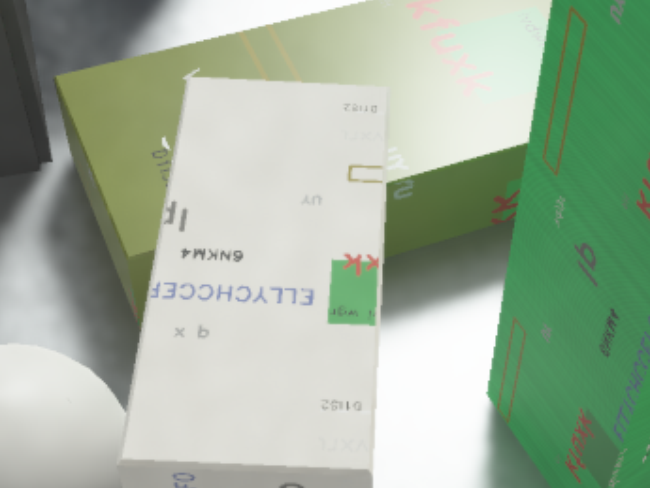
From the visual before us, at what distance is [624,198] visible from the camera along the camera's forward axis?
292 mm

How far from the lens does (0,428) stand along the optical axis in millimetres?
328

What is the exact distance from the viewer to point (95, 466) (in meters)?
0.338

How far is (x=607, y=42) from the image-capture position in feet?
0.910
